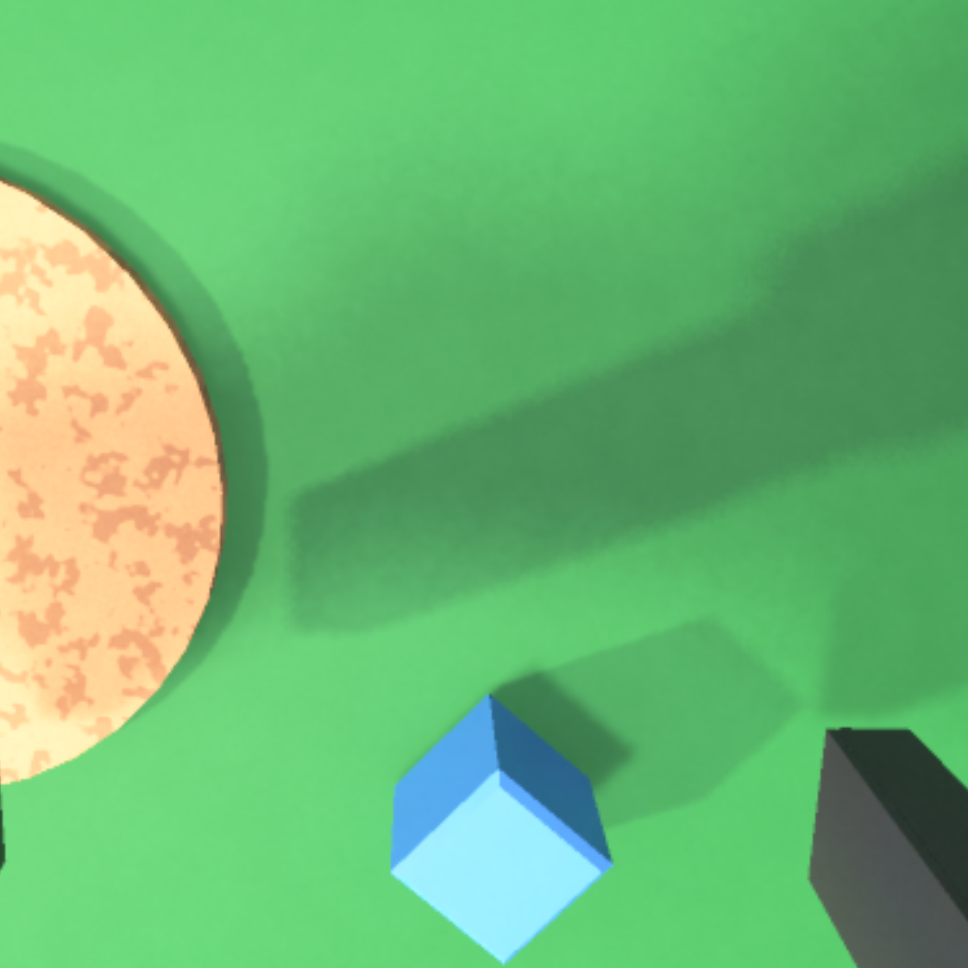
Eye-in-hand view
Q: Vertically, in the gripper's view, how far is the point at [713, 376] from the jaws' center line?
A: 48 millimetres up
B: 48 millimetres down
A: A: 48 millimetres up
Q: left or right of the jaws: the block located at [498, 829]
A: left
B: right
A: B: right
Q: In this picture, the point at [713, 376] is left of the gripper or right?
A: left
B: right
A: B: right
